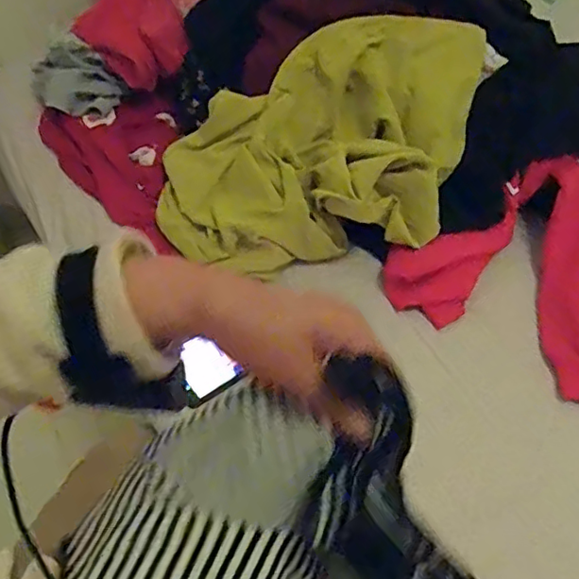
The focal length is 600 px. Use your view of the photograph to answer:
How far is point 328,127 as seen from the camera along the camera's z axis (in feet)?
2.52

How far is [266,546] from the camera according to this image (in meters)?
0.32

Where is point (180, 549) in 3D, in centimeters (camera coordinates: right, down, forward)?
(-5.7, 13.7, 31.8)

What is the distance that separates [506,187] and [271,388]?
20.63 inches

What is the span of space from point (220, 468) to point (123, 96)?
69.4cm

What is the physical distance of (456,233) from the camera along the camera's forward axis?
719mm

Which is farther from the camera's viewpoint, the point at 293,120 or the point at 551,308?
the point at 293,120

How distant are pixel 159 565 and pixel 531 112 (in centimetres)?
71.0

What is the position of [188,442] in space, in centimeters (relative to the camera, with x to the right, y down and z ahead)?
(-5.5, 8.3, 32.8)

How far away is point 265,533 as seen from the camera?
320mm

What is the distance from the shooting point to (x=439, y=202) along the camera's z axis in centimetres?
71.6

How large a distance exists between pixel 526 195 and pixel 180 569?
1.999ft

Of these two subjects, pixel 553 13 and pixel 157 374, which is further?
pixel 553 13

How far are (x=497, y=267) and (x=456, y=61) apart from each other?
0.883ft

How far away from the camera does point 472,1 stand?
34.51 inches

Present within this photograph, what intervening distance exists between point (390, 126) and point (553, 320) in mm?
303

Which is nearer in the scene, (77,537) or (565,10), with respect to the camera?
(77,537)

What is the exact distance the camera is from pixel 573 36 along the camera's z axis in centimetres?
104.7

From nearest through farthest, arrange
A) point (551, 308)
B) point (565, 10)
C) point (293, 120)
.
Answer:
point (551, 308) → point (293, 120) → point (565, 10)

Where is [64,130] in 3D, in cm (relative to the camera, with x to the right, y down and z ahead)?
(-31.7, -22.4, 84.3)

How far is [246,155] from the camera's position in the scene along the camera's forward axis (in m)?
0.74

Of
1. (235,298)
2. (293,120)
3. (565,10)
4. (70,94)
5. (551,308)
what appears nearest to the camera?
(235,298)

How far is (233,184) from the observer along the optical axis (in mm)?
741
